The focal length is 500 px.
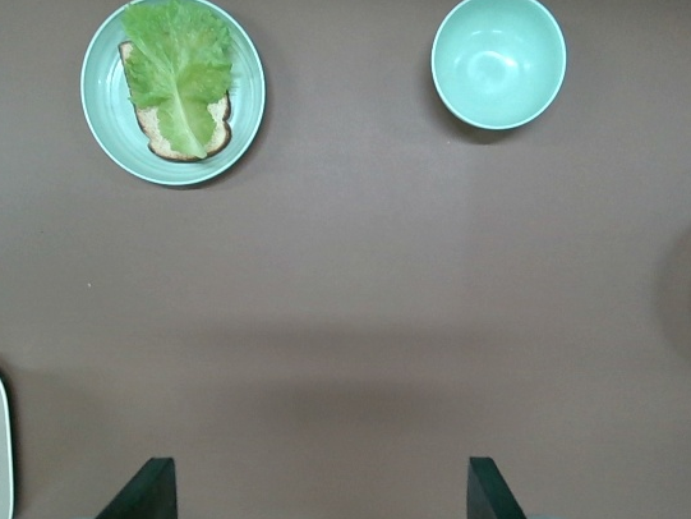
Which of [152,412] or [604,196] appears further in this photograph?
[152,412]

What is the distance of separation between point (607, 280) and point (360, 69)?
1.206ft

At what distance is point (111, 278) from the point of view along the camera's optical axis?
58.2cm

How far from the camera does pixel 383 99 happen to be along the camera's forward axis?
55.7 cm

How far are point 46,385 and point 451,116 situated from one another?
573 mm

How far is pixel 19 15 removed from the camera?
0.565m

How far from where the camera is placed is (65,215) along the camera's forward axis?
1.900 feet

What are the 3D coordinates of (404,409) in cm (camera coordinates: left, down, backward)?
(-7.0, 17.8, -57.8)

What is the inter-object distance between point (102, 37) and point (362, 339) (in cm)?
43.8

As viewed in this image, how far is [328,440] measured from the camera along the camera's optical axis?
584 mm

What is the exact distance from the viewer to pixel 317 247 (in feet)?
1.868

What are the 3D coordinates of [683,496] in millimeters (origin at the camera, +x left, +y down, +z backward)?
(-409, 286, -573)

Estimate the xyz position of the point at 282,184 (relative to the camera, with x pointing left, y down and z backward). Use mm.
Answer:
(71, -84, -567)

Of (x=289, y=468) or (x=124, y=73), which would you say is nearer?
(x=124, y=73)

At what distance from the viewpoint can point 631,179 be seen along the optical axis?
552mm

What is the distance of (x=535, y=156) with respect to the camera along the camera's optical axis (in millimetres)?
555

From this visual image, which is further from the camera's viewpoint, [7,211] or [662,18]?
[7,211]

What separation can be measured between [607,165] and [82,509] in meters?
0.750

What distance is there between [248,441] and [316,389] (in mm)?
106

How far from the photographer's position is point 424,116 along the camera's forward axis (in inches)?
21.90

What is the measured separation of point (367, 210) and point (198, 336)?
24.7 cm
